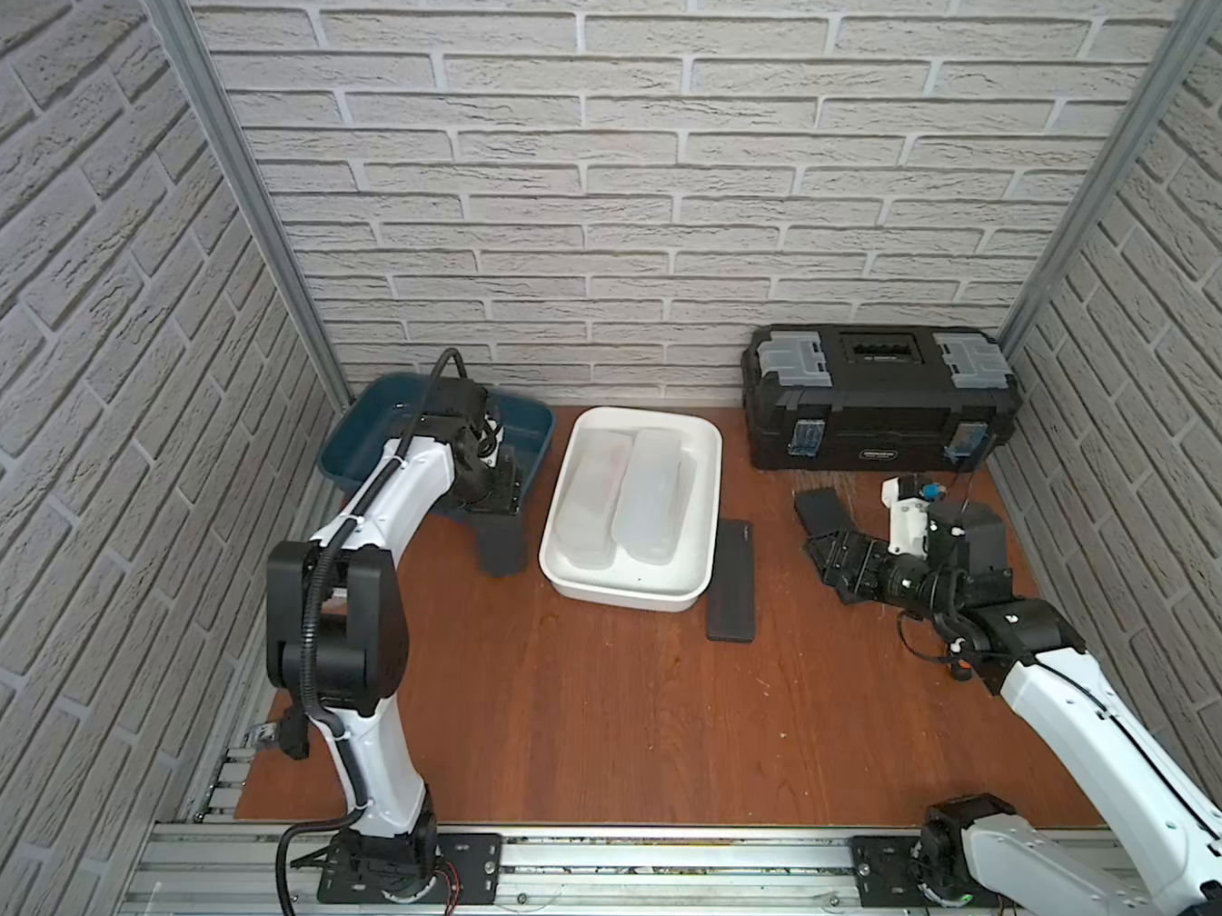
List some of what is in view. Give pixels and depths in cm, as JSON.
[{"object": "ribbed translucent pencil case", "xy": [653, 522], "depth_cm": 97.1}, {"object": "translucent pencil case", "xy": [591, 493], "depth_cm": 99.5}, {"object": "black pencil case upright", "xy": [730, 600], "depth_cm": 95.9}, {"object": "white storage bin", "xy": [680, 582], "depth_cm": 98.0}, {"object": "black plastic toolbox", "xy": [817, 397], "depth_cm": 101.2}]
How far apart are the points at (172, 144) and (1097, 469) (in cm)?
129.6
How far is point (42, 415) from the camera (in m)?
0.61
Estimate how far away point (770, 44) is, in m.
0.81
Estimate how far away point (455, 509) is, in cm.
85.7
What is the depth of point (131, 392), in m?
0.73
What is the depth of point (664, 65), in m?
0.82
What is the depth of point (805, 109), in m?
0.87
